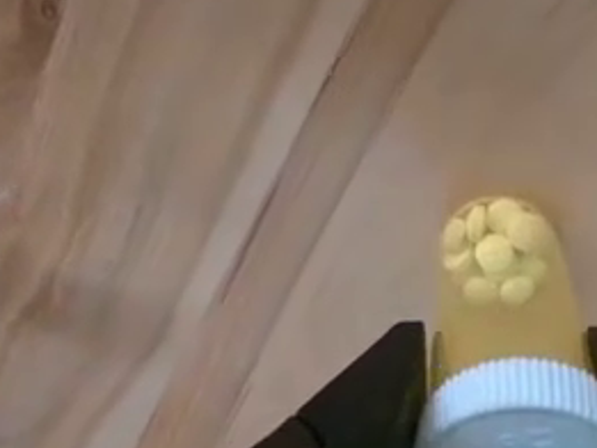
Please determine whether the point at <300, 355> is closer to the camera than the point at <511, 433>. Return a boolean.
false
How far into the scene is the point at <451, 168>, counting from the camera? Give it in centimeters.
13.4 centimetres, roughly.
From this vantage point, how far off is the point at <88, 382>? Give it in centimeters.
Roughly 18.4 centimetres.
